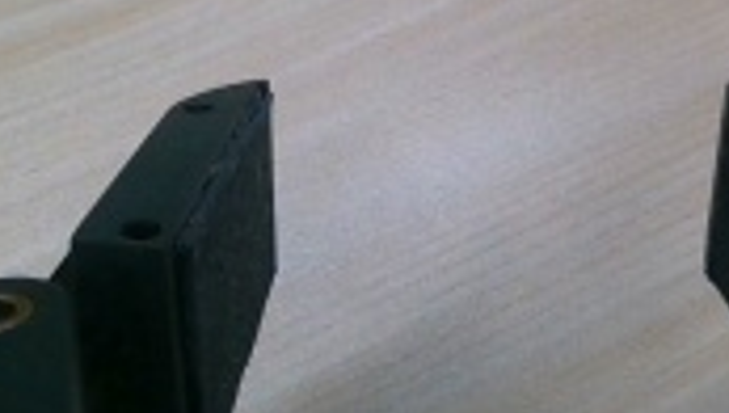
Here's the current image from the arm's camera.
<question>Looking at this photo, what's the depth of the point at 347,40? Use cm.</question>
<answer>15.7 cm.</answer>
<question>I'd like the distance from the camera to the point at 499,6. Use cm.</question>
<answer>16.1 cm.</answer>
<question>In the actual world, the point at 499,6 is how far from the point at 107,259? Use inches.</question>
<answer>4.1 in.</answer>
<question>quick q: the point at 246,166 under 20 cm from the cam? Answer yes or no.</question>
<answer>Yes.</answer>
